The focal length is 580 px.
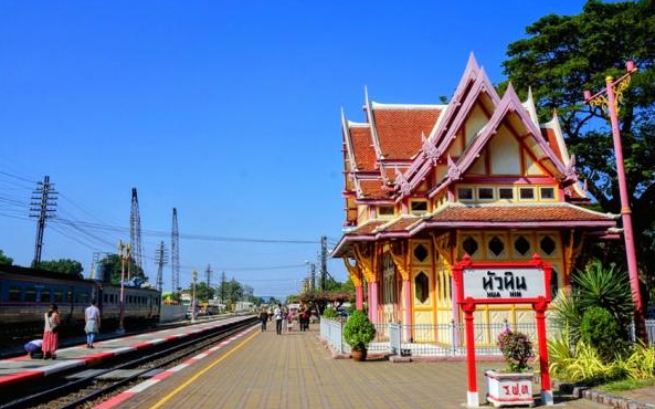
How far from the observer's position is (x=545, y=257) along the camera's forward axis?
59.7 ft

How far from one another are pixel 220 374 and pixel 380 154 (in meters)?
12.8

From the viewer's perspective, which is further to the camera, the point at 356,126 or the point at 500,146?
the point at 356,126

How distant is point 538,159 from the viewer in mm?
19053

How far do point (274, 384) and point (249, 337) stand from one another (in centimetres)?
2055

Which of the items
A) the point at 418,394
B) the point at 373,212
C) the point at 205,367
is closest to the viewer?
the point at 418,394

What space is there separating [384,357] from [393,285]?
6589mm

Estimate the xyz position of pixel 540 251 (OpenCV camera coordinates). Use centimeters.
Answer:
(669, 147, 1826)

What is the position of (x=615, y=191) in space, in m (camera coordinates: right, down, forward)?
(14.08, -0.62, 28.42)

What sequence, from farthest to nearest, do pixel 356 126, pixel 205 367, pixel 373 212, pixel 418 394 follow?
pixel 356 126 → pixel 373 212 → pixel 205 367 → pixel 418 394

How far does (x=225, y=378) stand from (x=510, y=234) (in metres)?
9.86

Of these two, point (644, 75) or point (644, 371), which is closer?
point (644, 371)

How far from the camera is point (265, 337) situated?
31.7 m

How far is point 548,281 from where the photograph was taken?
994 cm

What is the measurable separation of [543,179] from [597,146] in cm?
1052

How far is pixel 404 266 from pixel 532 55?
634 inches

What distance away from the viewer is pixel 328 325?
21759 mm

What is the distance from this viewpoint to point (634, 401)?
845cm

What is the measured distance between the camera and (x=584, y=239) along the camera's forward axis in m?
19.0

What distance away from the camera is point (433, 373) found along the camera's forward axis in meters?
13.7

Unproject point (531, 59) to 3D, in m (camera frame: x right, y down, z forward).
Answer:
(10.54, -7.49, 30.01)

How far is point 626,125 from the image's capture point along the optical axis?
88.9 ft

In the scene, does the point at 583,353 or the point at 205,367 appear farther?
the point at 205,367
